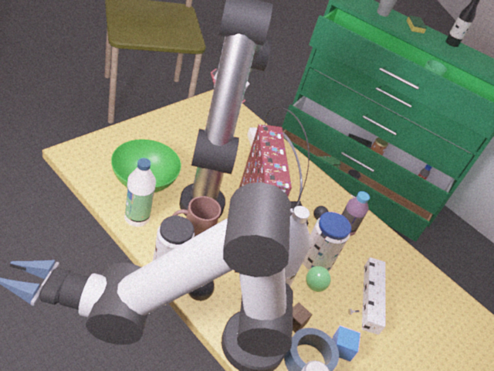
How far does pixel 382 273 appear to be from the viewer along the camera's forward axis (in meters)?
1.336

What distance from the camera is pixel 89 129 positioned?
8.575 ft

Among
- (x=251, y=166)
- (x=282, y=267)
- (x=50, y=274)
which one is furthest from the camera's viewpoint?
(x=251, y=166)

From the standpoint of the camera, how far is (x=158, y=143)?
4.751 feet

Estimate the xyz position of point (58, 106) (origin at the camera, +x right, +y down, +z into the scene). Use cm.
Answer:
(-93.8, -39.3, 268.0)

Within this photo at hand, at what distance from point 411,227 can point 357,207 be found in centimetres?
124.2

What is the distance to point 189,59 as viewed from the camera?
323.2cm

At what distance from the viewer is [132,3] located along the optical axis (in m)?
2.630

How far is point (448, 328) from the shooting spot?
1313mm

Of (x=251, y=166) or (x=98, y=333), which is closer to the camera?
(x=98, y=333)

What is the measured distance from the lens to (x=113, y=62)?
2.436 metres

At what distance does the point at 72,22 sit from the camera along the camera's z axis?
3234 mm

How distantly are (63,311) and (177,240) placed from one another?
0.988 metres

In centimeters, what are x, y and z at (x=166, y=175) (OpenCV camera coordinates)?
(-21.5, -2.6, 143.9)

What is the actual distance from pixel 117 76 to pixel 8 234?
1.184 metres

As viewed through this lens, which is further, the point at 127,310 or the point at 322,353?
the point at 322,353

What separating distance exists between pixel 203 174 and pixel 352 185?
1.428 metres
